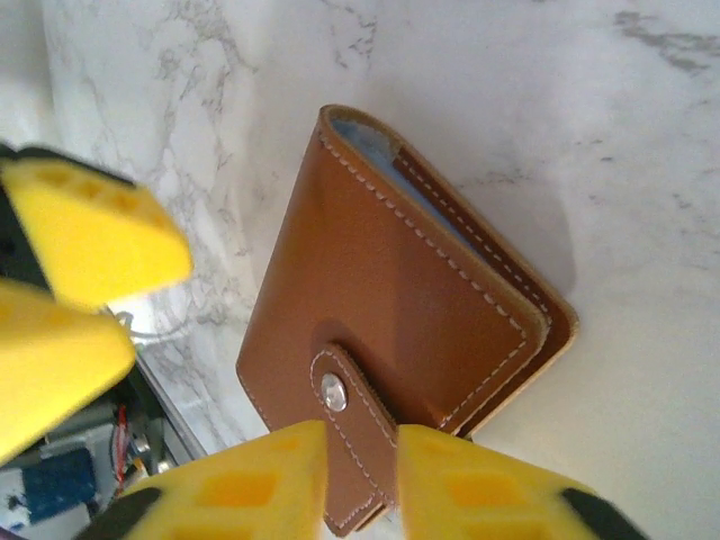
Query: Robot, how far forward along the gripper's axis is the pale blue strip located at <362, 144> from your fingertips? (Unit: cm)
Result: 3.4 centimeters
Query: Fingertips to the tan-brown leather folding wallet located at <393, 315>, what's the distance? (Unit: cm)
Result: 2.8 centimeters
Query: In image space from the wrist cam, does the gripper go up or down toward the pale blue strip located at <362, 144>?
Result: up
